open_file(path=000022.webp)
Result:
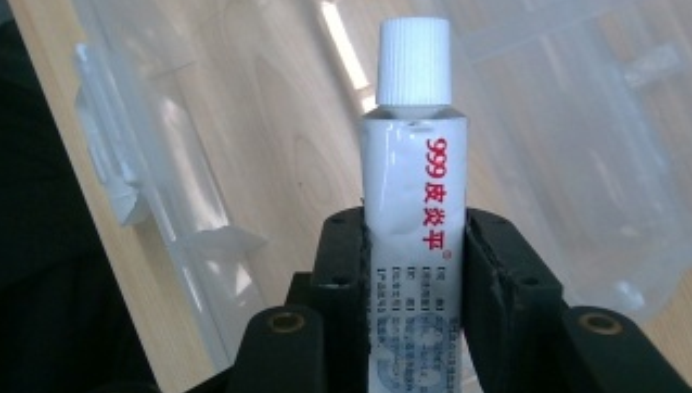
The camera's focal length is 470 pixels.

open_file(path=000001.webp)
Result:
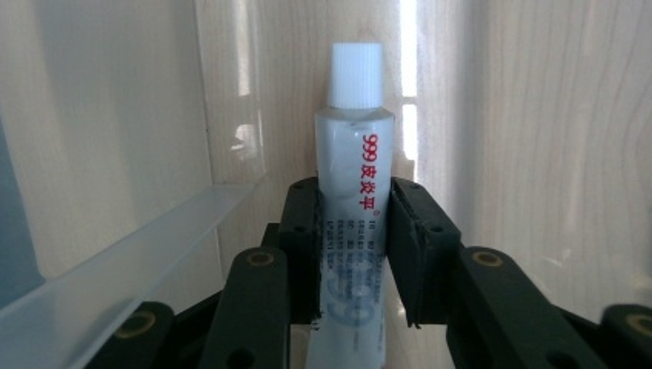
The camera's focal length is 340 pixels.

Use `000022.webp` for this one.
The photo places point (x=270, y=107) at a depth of 294 mm.
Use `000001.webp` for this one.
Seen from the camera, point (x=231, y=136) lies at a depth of 120 mm.
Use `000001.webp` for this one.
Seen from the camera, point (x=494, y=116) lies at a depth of 118 mm.
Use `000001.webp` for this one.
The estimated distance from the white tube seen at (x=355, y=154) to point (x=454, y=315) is 43 mm.
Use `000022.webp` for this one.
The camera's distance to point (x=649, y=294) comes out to 274 mm.
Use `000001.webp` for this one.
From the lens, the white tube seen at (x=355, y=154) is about 84 mm away.
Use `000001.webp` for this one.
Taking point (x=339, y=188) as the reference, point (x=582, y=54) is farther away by 26 mm.
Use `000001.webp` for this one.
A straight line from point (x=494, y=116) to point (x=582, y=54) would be 35 mm long.
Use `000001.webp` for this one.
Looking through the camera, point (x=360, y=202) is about 88 mm away.
